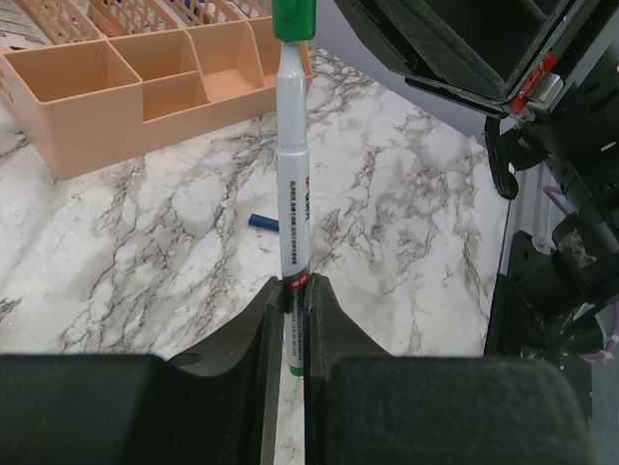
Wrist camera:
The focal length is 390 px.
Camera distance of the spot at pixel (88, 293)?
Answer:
Roughly 312 millimetres.
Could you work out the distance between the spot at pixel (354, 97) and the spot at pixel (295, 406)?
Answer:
Roughly 448 millimetres.
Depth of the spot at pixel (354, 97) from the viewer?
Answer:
Roughly 591 millimetres.
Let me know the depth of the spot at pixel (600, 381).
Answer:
Roughly 424 millimetres.
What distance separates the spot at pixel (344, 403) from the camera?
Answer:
Roughly 38 millimetres.
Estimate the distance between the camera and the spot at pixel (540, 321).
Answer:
Roughly 437 millimetres.
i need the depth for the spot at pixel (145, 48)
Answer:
Roughly 386 millimetres.
